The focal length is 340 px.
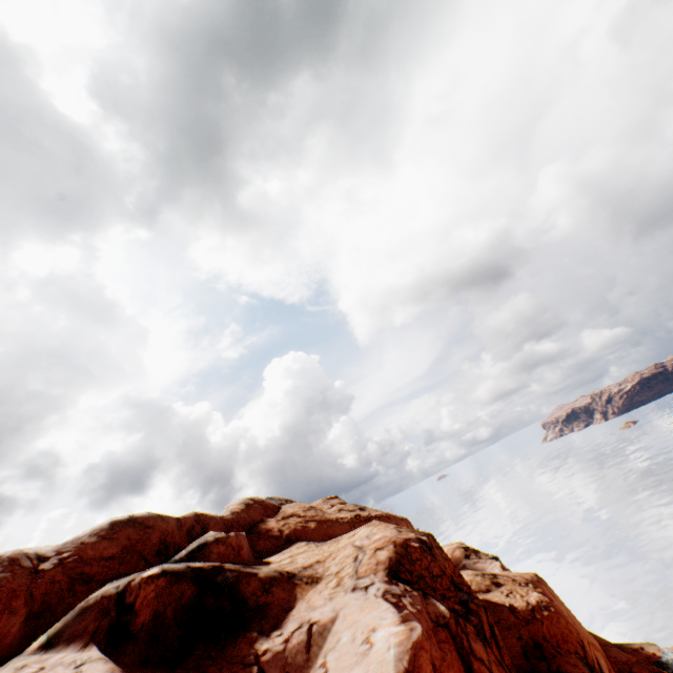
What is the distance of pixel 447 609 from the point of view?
1600 centimetres

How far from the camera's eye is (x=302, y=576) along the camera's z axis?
19.6 meters

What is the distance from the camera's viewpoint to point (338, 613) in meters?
15.9

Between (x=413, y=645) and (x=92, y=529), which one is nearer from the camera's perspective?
(x=413, y=645)

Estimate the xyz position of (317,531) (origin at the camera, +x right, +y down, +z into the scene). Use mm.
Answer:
(-1780, 17844, 30781)

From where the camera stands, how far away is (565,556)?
6450 centimetres

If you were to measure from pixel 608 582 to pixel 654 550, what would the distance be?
30.8 ft

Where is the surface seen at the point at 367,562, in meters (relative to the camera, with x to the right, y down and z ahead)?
(1.77, 12.89, 19.23)

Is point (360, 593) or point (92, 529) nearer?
point (360, 593)

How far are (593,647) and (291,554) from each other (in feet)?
83.7

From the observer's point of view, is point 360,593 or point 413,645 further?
point 360,593

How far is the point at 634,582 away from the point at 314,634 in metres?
58.1

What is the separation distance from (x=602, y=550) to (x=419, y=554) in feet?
210

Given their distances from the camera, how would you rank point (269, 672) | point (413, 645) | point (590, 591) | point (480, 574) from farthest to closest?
point (590, 591)
point (480, 574)
point (269, 672)
point (413, 645)

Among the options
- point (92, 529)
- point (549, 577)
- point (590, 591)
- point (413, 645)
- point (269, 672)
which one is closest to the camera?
point (413, 645)

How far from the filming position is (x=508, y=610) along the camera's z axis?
21969 mm

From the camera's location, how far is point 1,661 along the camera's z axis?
15.6 m

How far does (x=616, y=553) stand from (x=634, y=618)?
740 inches

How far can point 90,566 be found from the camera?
63.2ft

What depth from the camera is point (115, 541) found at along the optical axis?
818 inches

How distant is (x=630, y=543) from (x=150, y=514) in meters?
75.3

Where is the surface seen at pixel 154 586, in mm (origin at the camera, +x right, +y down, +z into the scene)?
(-8667, 11863, 15984)

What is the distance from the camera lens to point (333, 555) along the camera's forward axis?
856 inches
